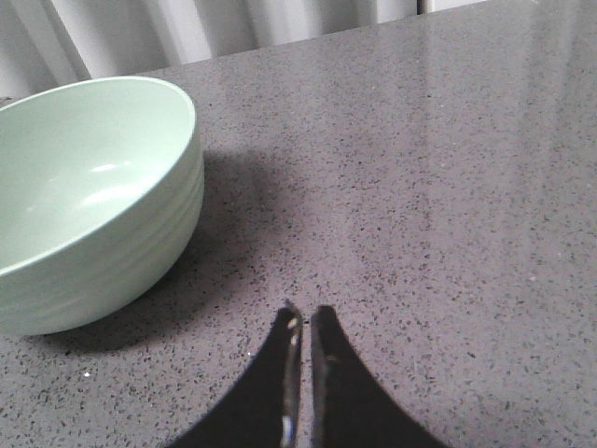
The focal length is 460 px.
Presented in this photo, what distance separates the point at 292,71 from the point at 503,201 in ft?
0.971

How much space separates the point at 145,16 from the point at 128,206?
1.480 feet

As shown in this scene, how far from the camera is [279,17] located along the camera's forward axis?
573 mm

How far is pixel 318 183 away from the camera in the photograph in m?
0.353

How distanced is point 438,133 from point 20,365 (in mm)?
334

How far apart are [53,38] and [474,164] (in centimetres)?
54.0

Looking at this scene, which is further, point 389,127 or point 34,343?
point 389,127

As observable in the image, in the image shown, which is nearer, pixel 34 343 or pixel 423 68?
pixel 34 343

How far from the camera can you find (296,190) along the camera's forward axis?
13.84 inches

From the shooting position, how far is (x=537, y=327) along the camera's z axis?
0.233 meters

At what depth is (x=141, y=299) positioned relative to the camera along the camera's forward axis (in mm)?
297

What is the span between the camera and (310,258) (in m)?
0.297

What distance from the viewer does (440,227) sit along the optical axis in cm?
29.6

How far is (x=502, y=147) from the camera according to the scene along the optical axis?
345 mm

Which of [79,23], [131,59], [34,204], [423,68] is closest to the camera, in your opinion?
[34,204]

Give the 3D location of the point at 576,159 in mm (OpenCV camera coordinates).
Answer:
(191, -38, 320)

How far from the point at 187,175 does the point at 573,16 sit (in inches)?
18.03

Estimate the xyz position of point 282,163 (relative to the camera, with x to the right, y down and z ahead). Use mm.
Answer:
(-17, -42, 383)

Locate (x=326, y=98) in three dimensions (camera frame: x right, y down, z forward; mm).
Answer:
(24, -115, 453)

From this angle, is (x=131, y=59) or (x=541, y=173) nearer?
(x=541, y=173)

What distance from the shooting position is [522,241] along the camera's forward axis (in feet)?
0.903

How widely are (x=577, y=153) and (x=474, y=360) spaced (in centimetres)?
18.7

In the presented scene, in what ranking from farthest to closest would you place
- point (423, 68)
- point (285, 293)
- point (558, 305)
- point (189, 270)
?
point (423, 68), point (189, 270), point (285, 293), point (558, 305)
